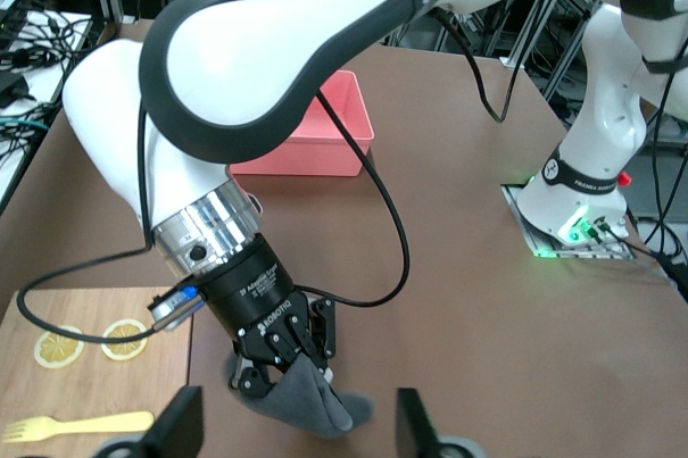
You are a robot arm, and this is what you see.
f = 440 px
> How far away is the grey cloth seen at (303, 400) from the hand's fingertips? Tell me briefly.
Looks like 0.247 m.
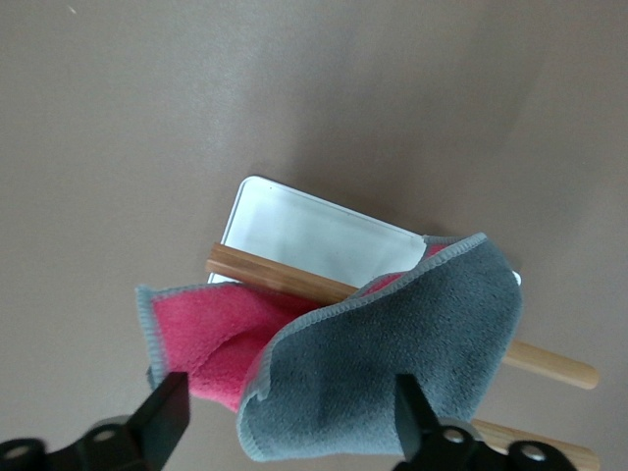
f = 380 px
> How far away is the grey cloth seen at (442, 324) from the hand's fingertips? Tell me briefly.
Looks like 0.071 m.
